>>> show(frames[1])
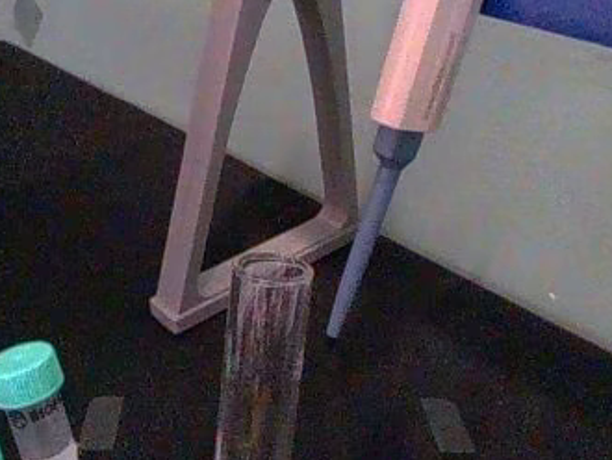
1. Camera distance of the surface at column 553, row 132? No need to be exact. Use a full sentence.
The surface at column 553, row 132 appears at a camera distance of 41 cm.
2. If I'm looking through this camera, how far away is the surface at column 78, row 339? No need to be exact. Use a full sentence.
The surface at column 78, row 339 has a depth from the camera of 40 cm.
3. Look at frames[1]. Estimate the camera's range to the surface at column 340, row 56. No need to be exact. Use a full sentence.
From the lens, the surface at column 340, row 56 is about 42 cm away.
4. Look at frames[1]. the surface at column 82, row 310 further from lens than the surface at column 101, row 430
Yes.
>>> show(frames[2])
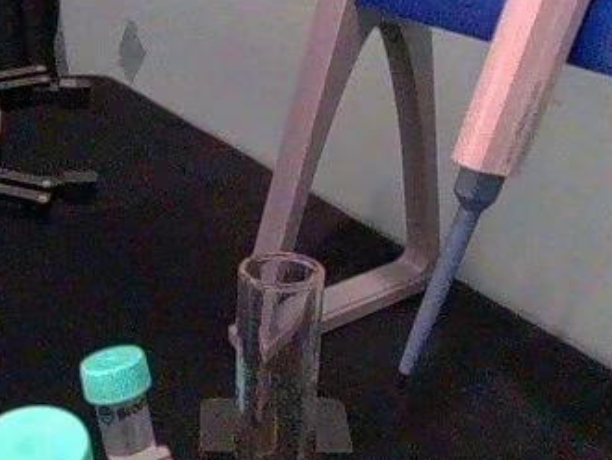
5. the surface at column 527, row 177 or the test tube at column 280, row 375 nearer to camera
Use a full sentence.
Checking the surface at column 527, row 177 against the test tube at column 280, row 375, the one with less depth is the test tube at column 280, row 375.
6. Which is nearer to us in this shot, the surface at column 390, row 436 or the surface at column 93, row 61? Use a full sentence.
Out of the surface at column 390, row 436 and the surface at column 93, row 61, closest to the camera is the surface at column 390, row 436.
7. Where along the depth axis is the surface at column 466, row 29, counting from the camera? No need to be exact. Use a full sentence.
The photo places the surface at column 466, row 29 at a depth of 32 cm.
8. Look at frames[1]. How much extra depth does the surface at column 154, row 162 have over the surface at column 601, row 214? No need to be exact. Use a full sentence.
With the surface at column 601, row 214 set to zero depth, the surface at column 154, row 162 sits at 18 cm.
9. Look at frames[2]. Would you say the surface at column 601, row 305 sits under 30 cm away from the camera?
No.
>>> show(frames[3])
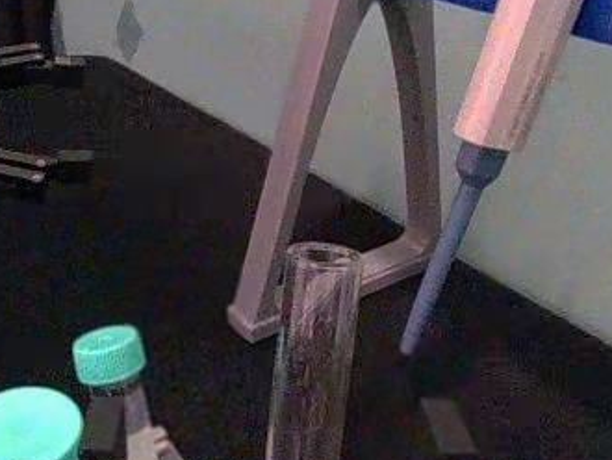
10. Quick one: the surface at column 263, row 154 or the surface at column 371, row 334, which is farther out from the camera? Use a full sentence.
Of the two, the surface at column 371, row 334 and the surface at column 263, row 154, the farther is the surface at column 263, row 154.
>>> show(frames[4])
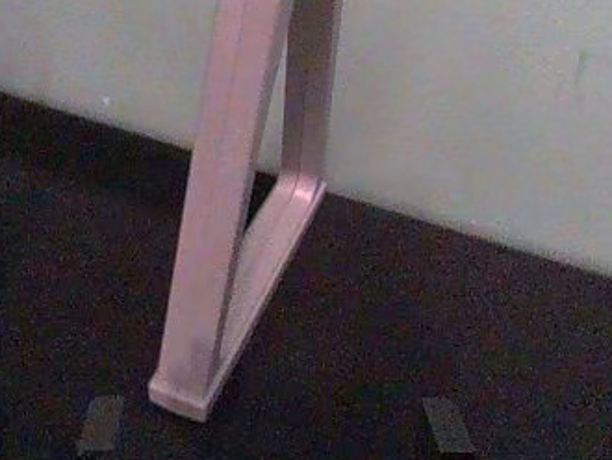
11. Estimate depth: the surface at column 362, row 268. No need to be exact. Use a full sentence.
The depth of the surface at column 362, row 268 is 38 cm.
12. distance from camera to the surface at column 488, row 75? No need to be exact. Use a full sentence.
From the lens, the surface at column 488, row 75 is about 36 cm away.
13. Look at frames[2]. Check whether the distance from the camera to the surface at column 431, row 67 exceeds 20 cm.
Yes.
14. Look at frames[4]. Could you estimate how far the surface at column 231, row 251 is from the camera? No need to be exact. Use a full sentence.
The z-distance from the camera to the surface at column 231, row 251 is 26 cm.
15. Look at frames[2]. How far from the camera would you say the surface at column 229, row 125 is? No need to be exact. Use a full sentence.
The camera sees the surface at column 229, row 125 at a depth of 72 cm.
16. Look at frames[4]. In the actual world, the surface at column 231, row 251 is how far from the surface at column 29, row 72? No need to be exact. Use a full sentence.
The Euclidean distance from the surface at column 231, row 251 to the surface at column 29, row 72 measures 27 cm.
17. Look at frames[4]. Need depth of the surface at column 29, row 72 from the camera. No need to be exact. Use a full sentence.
From the lens, the surface at column 29, row 72 is about 45 cm away.
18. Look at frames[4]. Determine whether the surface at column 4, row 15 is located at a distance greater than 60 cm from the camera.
No.
